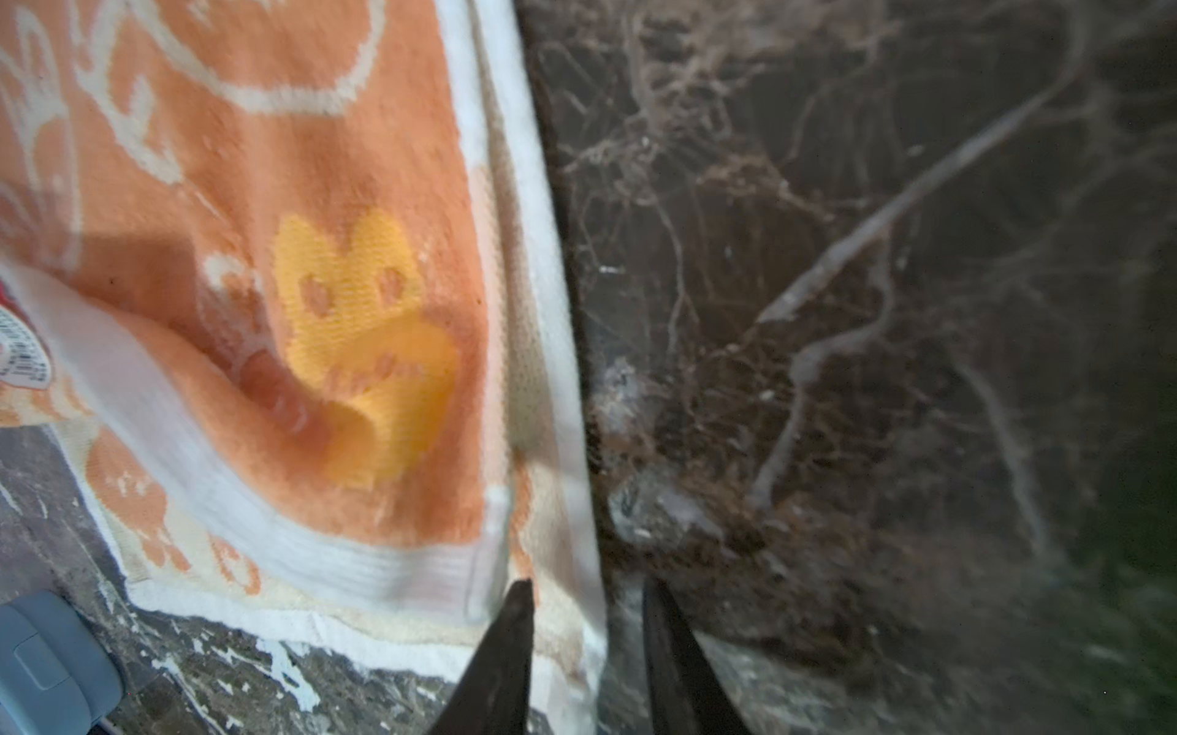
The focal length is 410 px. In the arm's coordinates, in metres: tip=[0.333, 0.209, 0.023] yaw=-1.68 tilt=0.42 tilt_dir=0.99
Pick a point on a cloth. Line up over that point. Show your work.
Cloth: at (288, 356)
Spot straight below the gripper: (590, 586)
Error right in the image ~ -0.069 m
Error up in the image ~ 0.051 m
Image right, in the arm's axes = (cos(yaw), sin(yaw)) = (cos(-1.68), sin(-1.68)) = (-0.109, -0.994)
Image up, in the arm's axes = (-sin(yaw), cos(yaw)) = (0.994, -0.109)
Move = error right * image right + error up * image up = -0.069 * (-0.109, -0.994) + 0.051 * (0.994, -0.109) = (0.058, 0.063) m
Goal = tip + move = (0.333, 0.209) + (0.058, 0.063) = (0.391, 0.272) m
Length of the move = sqrt(0.058**2 + 0.063**2) = 0.086 m
Already lined up (within 0.02 m)? 0.086 >= 0.02, so no
